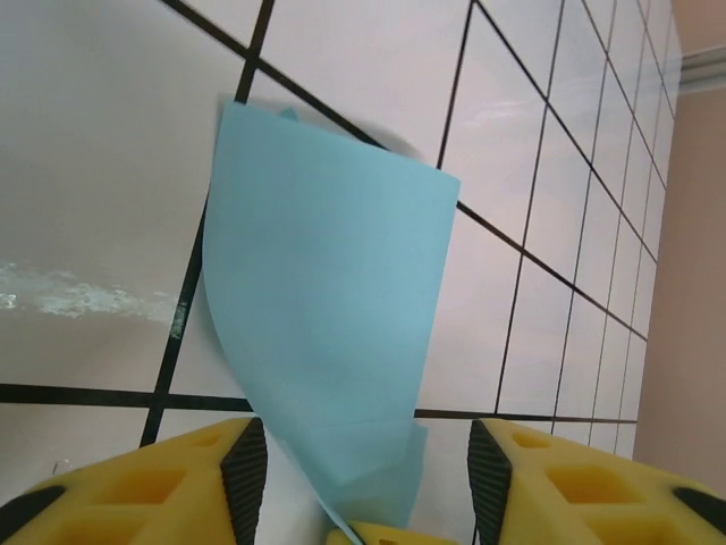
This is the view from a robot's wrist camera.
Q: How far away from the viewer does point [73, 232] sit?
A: It's roughly 0.101 m from the lens.
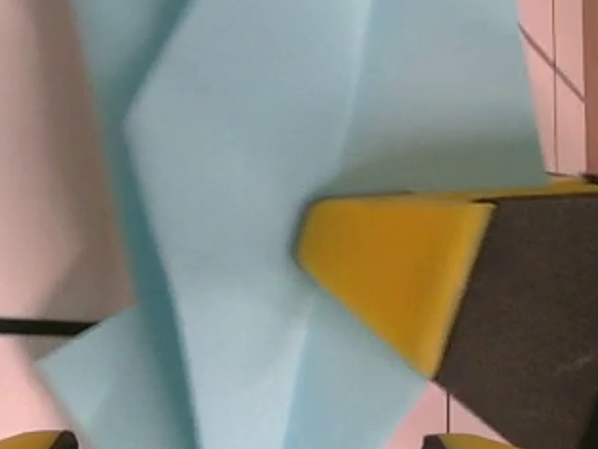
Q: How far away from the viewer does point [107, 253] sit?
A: It's roughly 0.188 m from the lens.
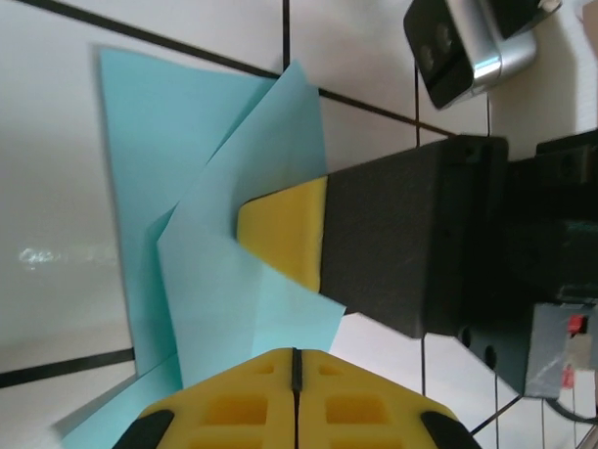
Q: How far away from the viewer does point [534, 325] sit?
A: It's roughly 0.094 m from the lens.
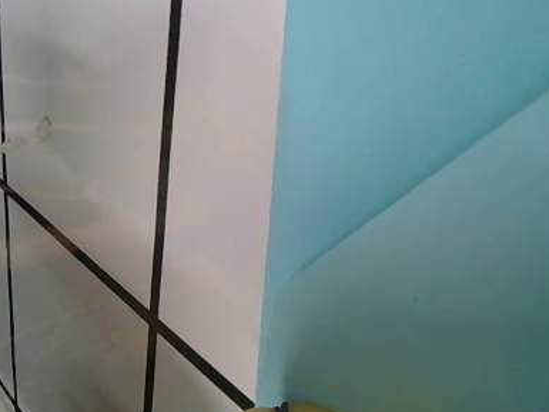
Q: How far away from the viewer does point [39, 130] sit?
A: It's roughly 0.171 m from the lens.
